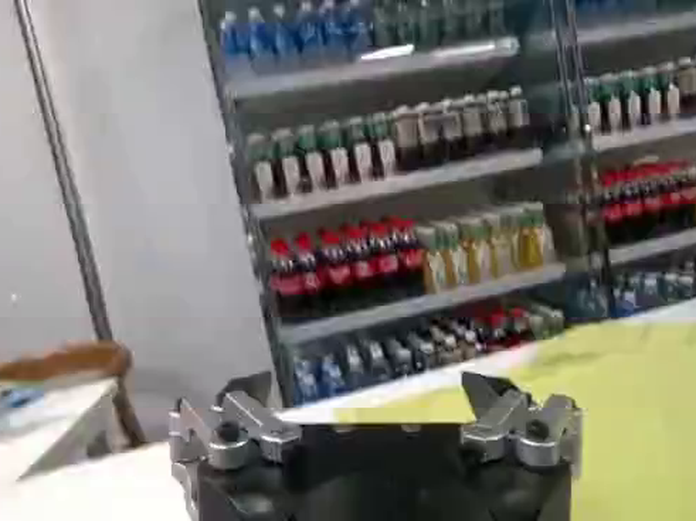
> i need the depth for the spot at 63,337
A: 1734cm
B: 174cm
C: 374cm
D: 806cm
B
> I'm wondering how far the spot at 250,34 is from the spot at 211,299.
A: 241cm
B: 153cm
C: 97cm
C
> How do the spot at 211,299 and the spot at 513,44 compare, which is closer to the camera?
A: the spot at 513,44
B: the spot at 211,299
A
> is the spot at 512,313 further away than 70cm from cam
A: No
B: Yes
B
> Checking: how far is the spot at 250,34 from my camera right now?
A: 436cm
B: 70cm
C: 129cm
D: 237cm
C
